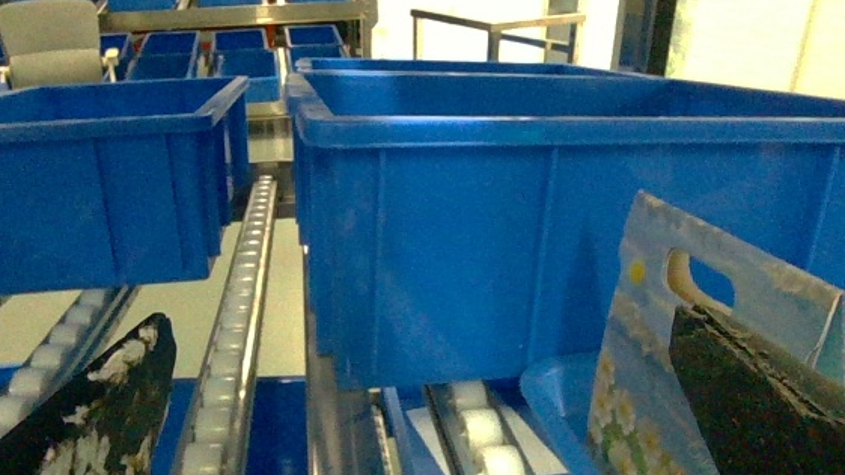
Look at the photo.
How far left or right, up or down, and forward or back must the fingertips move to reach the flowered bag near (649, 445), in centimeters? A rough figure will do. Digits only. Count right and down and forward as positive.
(12, 17, 10)
